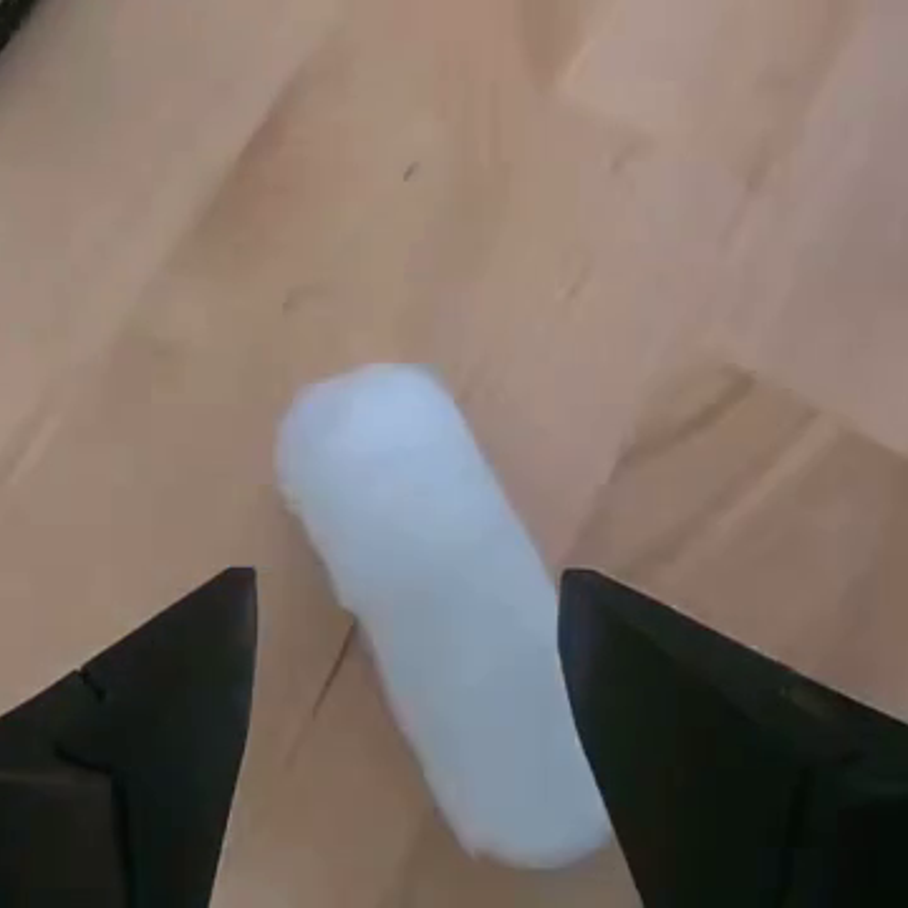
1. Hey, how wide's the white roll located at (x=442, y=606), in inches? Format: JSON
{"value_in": 1.3}
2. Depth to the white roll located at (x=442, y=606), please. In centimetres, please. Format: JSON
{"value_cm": 13.7}
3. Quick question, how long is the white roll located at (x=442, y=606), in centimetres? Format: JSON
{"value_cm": 9.1}
